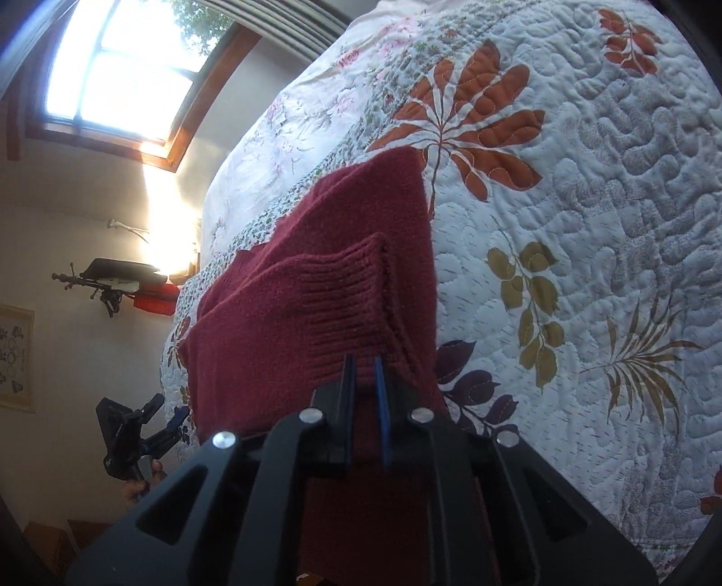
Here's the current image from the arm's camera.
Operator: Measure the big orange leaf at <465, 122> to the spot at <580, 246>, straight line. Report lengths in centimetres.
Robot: ~11.9 centimetres
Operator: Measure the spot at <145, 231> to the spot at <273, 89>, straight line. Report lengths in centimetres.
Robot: ~185.9 centimetres
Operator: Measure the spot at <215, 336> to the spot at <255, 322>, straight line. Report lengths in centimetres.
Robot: ~8.1 centimetres
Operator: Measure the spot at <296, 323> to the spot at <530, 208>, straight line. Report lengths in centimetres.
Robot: ~17.0 centimetres
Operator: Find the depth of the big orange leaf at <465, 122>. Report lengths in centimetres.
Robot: 16.5 centimetres or so.
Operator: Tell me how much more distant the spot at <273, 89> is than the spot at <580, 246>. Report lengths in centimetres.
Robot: Looks like 121.2 centimetres.
